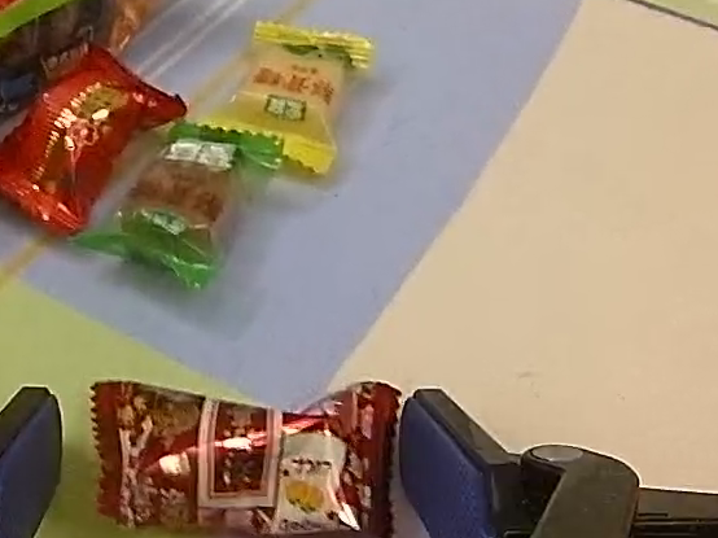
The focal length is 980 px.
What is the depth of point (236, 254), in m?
0.207
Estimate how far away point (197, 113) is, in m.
0.243
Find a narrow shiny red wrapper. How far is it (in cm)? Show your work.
Position in the image: (183, 459)
Edge pixels: (240, 530), (245, 403)
Apparent size = √((245 − 240)² + (530 − 403)²) = 127 px
True size ≈ 2.1 cm
Distance = focal length × true size / apparent size = 980 × 2.1 / 127 = 16.2 cm
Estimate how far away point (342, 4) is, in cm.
27.6
